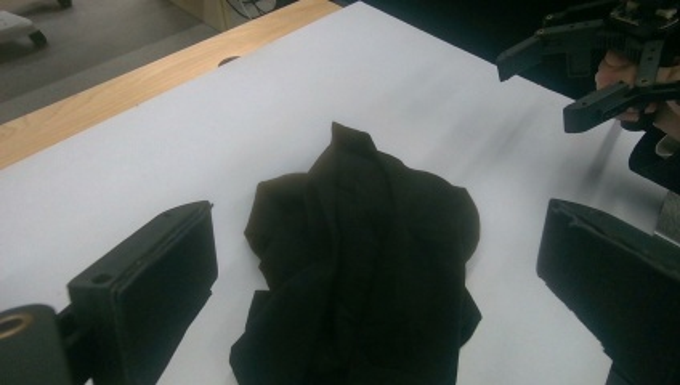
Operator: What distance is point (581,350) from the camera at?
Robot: About 259 millimeters
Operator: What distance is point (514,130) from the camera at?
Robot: About 413 millimeters
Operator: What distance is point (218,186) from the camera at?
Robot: About 329 millimeters
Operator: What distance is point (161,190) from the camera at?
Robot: About 322 millimeters
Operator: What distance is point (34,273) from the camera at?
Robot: About 264 millimeters
